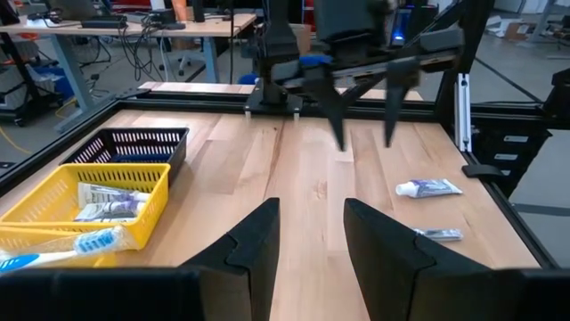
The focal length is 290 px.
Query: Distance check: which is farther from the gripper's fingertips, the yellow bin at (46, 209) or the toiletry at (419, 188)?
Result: yellow bin
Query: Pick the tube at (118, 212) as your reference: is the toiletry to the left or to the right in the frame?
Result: right
